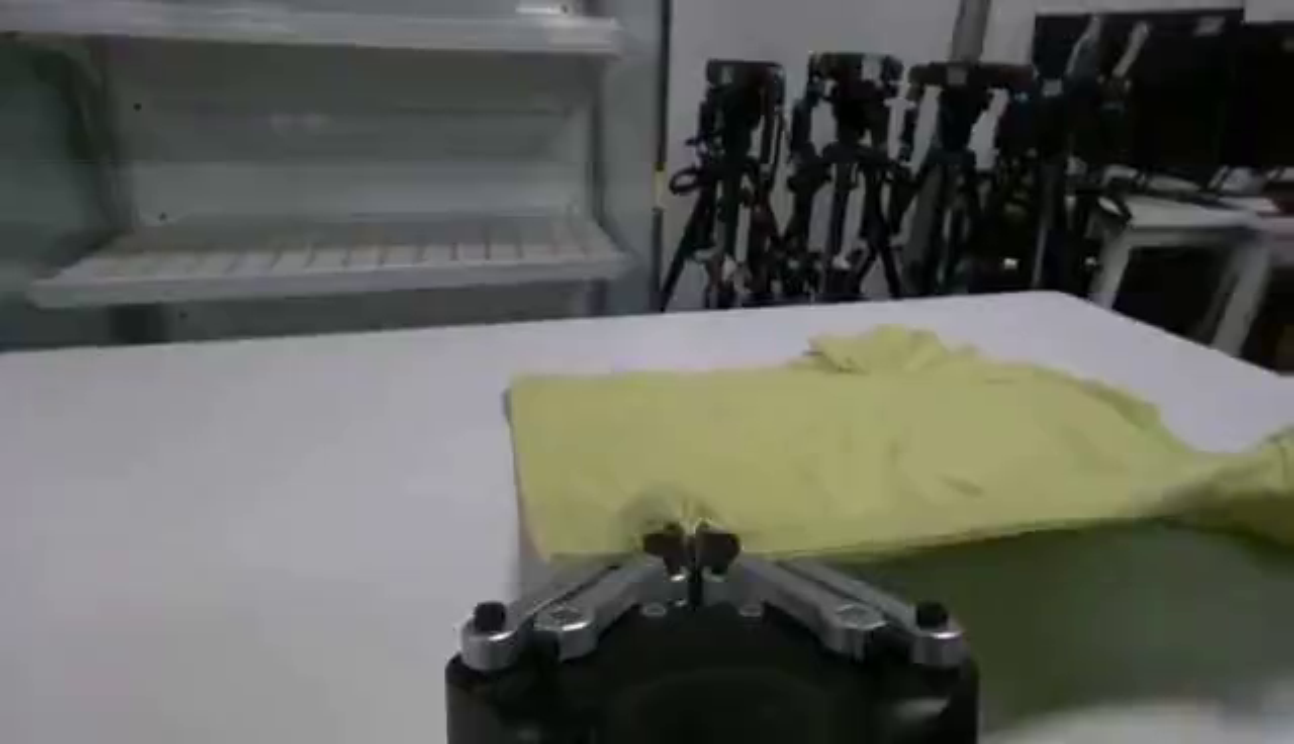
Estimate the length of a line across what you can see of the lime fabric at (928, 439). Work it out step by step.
True size ≈ 50.8 cm
Edge pixels: (517, 450), (1170, 434)
Apparent size = √((1170 - 517)² + (450 - 434)²) = 653 px
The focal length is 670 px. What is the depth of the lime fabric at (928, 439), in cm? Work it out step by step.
Distance from the camera = focal length · true size / apparent size = 670 · 50.8 / 653 = 52.1 cm
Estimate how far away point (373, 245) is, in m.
1.194
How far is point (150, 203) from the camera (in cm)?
125.0
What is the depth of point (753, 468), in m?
0.461
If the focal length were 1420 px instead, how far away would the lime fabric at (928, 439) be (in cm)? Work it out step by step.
Distance from the camera = focal length · true size / apparent size = 1420 · 50.8 / 653 = 110.5 cm
